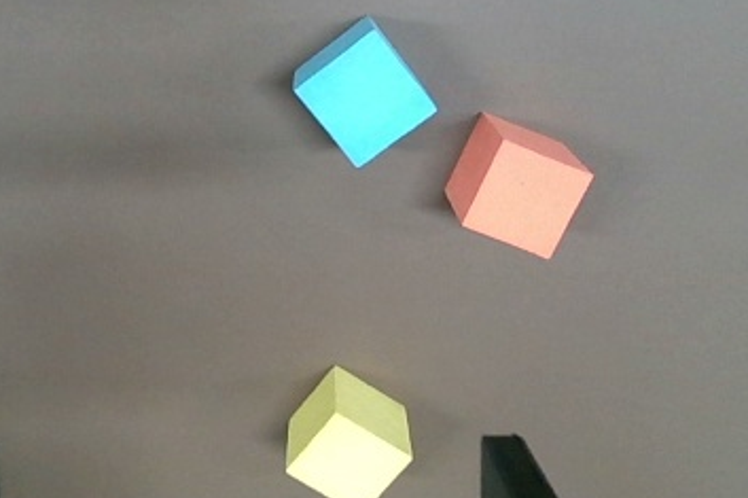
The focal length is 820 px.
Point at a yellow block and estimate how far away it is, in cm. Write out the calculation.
Position in the image: (348, 446)
Edge pixels: (296, 409), (399, 473)
Apparent size = sqrt((399 - 296)**2 + (473 - 409)**2) = 121 px
Real size ~ 8.5 cm
Depth = focal length * real size / apparent size = 820 * 8.5 / 121 = 57.6 cm
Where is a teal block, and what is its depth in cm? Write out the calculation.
Position in the image: (359, 85)
Edge pixels: (322, 124), (404, 61)
Apparent size = sqrt((404 - 322)**2 + (124 - 61)**2) = 103 px
Real size ~ 5.9 cm
Depth = focal length * real size / apparent size = 820 * 5.9 / 103 = 47.0 cm
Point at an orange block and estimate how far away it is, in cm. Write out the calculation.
Position in the image: (518, 185)
Edge pixels: (460, 159), (573, 214)
Apparent size = sqrt((573 - 460)**2 + (214 - 159)**2) = 126 px
Real size ~ 7.6 cm
Depth = focal length * real size / apparent size = 820 * 7.6 / 126 = 49.5 cm
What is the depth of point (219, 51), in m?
0.523
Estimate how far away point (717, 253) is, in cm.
55.5
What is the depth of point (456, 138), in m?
0.536
